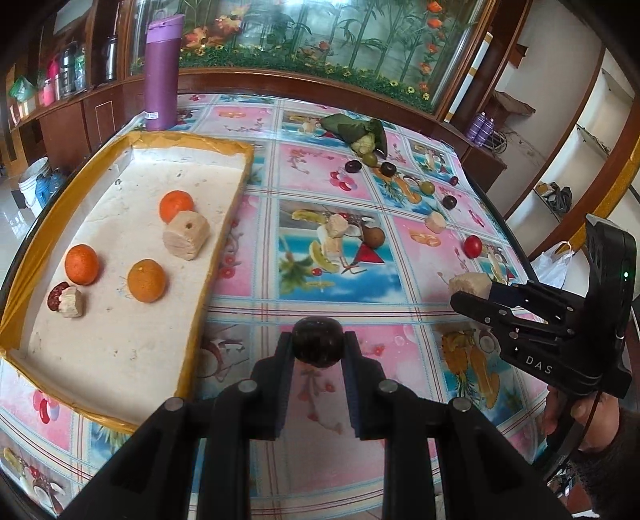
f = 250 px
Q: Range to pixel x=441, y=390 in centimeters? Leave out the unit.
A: 18.2
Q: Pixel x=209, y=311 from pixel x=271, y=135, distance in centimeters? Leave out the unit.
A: 32.9
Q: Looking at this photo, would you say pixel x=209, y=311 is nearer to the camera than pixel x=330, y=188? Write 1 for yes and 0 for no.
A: 1
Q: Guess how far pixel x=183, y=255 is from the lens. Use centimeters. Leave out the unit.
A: 18.5
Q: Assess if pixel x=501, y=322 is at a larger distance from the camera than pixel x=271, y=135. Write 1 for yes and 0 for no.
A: 0
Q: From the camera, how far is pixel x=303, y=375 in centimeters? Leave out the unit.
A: 16.5
